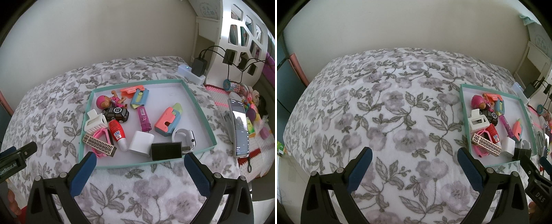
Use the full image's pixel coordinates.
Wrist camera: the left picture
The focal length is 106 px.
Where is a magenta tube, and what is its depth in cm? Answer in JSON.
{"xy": [144, 119], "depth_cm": 23.3}
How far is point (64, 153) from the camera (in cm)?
21.8
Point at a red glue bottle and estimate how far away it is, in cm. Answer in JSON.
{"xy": [117, 133], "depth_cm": 21.8}
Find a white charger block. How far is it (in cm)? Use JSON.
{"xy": [141, 144], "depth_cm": 19.6}
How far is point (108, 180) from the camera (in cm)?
18.4
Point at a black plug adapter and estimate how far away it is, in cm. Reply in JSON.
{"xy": [167, 151], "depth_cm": 16.4}
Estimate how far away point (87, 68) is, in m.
0.469
